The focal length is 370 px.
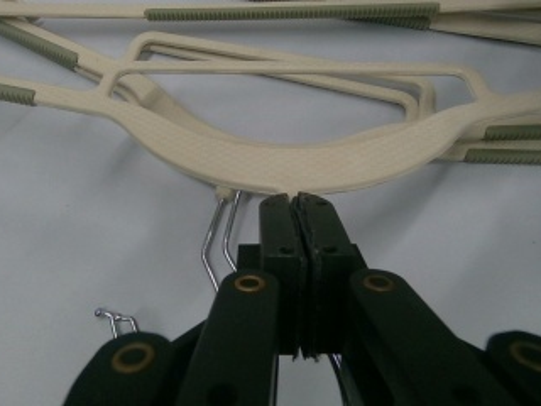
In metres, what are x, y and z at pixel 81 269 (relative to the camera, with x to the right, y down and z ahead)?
(-0.083, 0.029, 0.157)

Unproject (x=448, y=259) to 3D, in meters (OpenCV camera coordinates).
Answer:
(0.075, 0.024, 0.157)

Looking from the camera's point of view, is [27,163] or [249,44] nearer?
[27,163]

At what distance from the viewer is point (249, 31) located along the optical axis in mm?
200

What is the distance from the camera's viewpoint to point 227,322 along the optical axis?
0.195ft

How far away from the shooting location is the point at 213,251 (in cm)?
15.9

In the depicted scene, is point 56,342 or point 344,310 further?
point 56,342

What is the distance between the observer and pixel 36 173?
0.173m

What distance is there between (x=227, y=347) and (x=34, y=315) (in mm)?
137

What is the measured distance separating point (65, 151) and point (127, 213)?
1.91 inches

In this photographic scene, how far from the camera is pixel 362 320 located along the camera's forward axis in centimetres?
6.3

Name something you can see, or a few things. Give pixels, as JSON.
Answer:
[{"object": "top hanger", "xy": [278, 161]}]

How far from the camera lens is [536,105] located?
128 mm

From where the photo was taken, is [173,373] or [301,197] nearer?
[173,373]

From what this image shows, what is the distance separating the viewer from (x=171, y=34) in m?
0.195

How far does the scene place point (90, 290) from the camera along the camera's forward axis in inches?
6.08

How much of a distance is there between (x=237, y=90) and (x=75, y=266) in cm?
11.4

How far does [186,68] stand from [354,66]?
0.083 metres
